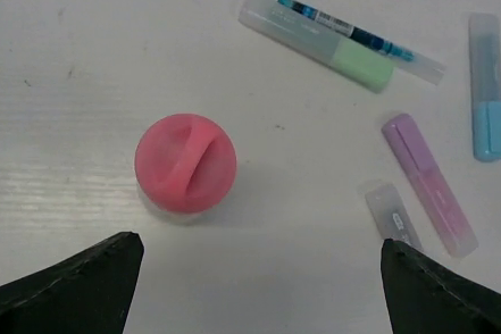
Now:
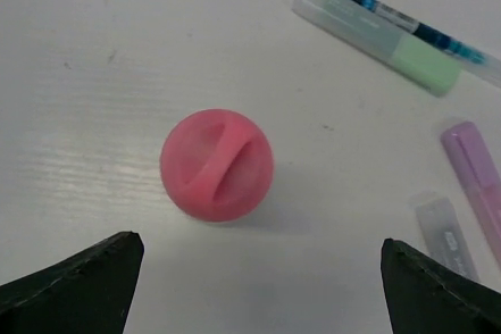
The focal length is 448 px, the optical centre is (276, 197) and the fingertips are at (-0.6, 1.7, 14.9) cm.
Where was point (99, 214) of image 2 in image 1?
[69, 222]
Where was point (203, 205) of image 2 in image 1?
[177, 199]
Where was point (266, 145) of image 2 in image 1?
[229, 143]
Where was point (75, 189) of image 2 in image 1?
[43, 200]
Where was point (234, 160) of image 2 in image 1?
[202, 158]
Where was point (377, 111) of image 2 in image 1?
[323, 109]
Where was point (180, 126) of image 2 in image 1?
[150, 130]
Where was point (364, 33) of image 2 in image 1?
[305, 39]
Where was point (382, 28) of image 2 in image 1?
[322, 34]
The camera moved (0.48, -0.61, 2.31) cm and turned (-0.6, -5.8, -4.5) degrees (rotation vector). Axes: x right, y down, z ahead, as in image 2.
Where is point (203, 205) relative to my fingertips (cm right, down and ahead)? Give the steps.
Match in image 1: (177, 199)
Lens distortion: small
With the camera's turn undone = (177, 199) rotated by (0.6, 5.8, 4.5) degrees = (224, 188)
Parallax in x = 224 - 203 = 21 px
Pixels from centre = 224 - 276 = -52 px
Depth = (focal length × move right - pixels from centre × move ahead) / parallax = (448 × 0.48 - (-52) × 2.31) / 21 = (215.04 - (-120.12)) / 21 = 335.16 / 21 = 16.0 cm
Right of the camera = (x - centre x) × depth / focal length = (203 - 276) × 16.0 / 448 = -2.6 cm
Down from the camera = (y - centre y) × depth / focal length = (205 - 197) × 16.0 / 448 = 0.3 cm
Offset = (right, down, depth) - fingertips = (-2.6, 0.3, 16.0) - (-0.6, 1.7, 14.9) = (-2.0, -1.4, 1.1) cm
Between the fingers? no
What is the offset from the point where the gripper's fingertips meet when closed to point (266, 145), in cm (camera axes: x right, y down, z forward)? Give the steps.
Match in image 1: (229, 143)
Lens distortion: small
With the camera's turn undone = (229, 143) rotated by (0.6, 5.8, 4.5) degrees = (279, 137)
Parallax in x = 279 - 266 = 13 px
Pixels from centre = 279 - 276 = 3 px
Depth = (focal length × move right - pixels from centre × move ahead) / parallax = (448 × 0.48 - 3 × 2.31) / 13 = (215.04 - 6.93) / 13 = 208.11 / 13 = 16.0 cm
Right of the camera = (x - centre x) × depth / focal length = (266 - 276) × 16.0 / 448 = -0.4 cm
Down from the camera = (y - centre y) × depth / focal length = (145 - 197) × 16.0 / 448 = -1.9 cm
Offset = (right, down, depth) - fingertips = (-0.4, -1.9, 16.0) - (-0.6, 1.7, 14.9) = (0.2, -3.6, 1.1) cm
Between the fingers? no
